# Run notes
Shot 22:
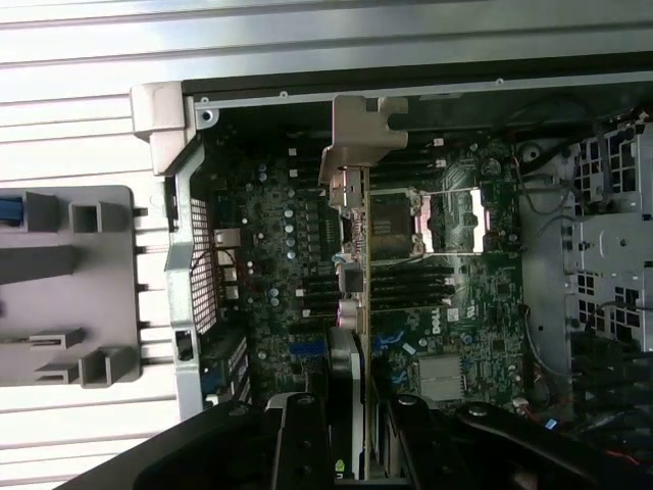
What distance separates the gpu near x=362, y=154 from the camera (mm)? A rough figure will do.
134 millimetres
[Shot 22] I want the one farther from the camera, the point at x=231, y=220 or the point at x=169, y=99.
the point at x=231, y=220
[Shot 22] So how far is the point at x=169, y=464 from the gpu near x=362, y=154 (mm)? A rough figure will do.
103 millimetres
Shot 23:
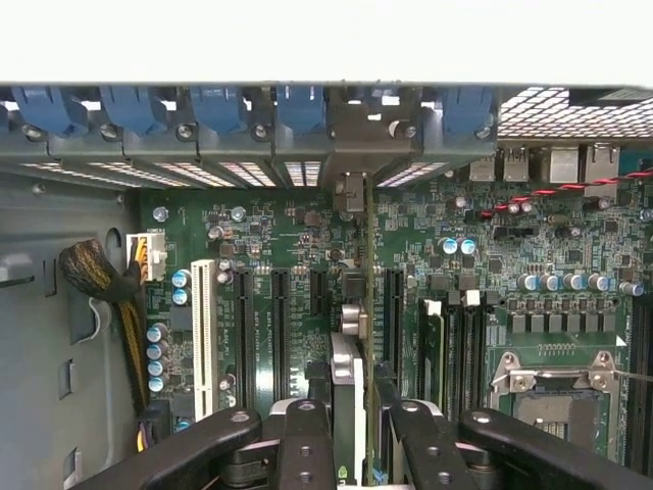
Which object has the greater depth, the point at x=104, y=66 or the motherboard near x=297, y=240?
the motherboard near x=297, y=240
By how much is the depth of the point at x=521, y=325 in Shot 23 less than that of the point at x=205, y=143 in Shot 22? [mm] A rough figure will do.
52 millimetres
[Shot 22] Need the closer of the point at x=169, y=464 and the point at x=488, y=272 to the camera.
the point at x=169, y=464
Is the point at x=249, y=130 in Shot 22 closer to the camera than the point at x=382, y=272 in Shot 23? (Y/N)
N
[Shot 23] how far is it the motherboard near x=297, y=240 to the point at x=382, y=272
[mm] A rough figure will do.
50 millimetres
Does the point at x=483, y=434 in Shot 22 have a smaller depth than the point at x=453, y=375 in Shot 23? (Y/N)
Y
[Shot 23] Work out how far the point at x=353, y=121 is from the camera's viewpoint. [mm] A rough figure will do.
110 millimetres
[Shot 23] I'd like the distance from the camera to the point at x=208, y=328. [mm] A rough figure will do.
209 millimetres
